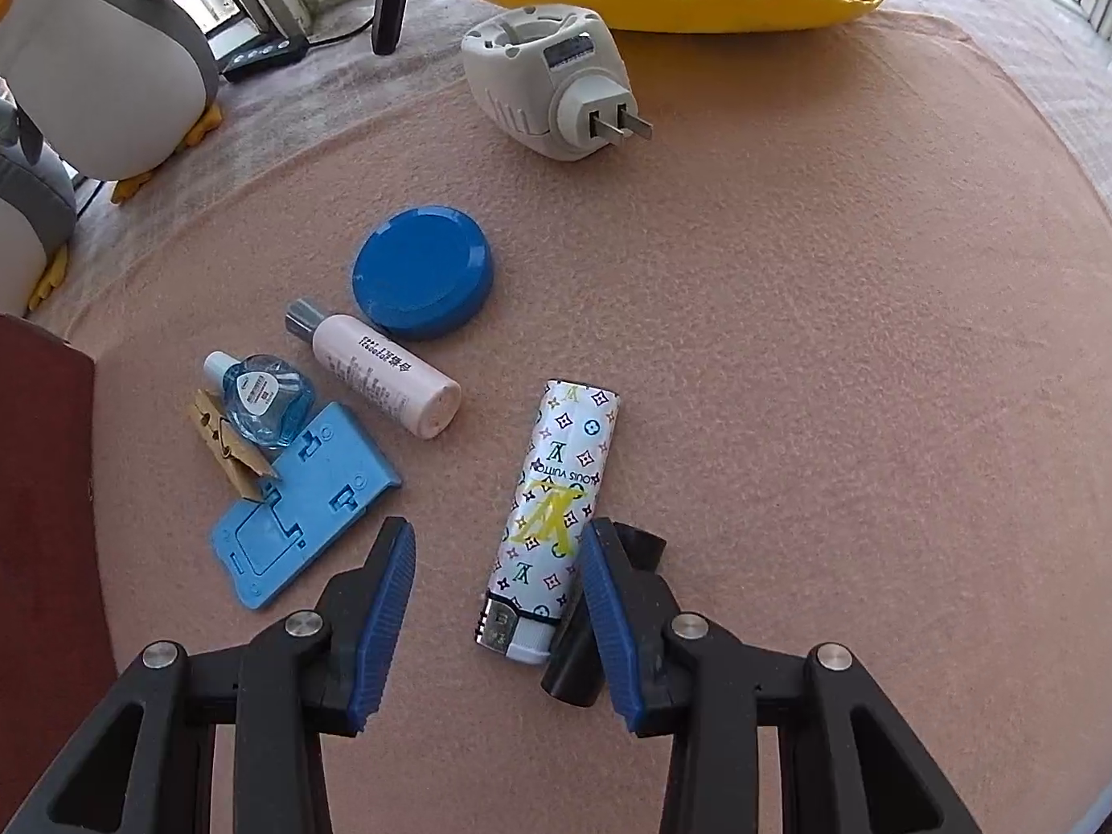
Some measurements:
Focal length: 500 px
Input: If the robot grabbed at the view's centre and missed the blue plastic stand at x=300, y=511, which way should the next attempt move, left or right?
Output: left
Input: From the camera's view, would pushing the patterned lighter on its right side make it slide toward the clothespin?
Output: yes
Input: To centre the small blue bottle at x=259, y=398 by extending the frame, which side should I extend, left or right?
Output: left
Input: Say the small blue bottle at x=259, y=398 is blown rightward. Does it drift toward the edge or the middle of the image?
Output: the middle
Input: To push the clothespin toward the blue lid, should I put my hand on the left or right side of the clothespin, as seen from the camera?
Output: left
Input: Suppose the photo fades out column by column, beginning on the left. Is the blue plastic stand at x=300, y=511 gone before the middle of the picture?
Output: yes
